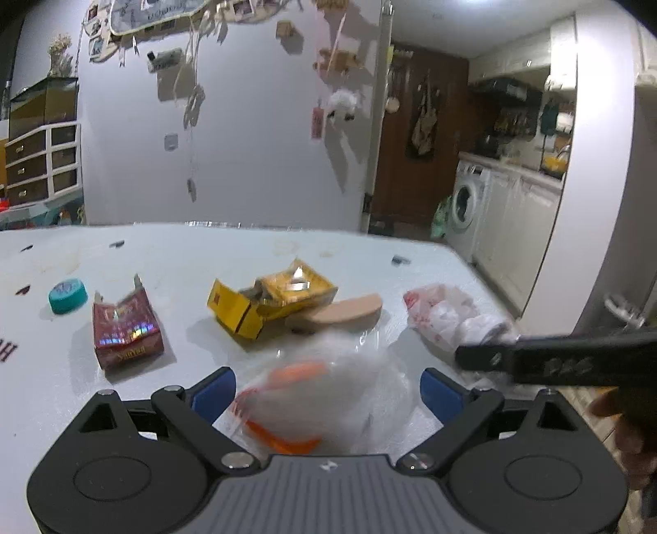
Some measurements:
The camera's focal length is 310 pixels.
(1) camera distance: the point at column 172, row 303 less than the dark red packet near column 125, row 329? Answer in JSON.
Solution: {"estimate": false}
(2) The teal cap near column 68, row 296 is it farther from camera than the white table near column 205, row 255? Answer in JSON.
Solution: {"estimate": false}
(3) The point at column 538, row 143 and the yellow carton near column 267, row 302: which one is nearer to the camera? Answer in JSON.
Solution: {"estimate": "yellow carton near column 267, row 302"}
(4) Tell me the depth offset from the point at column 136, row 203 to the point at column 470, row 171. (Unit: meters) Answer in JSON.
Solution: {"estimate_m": 1.293}
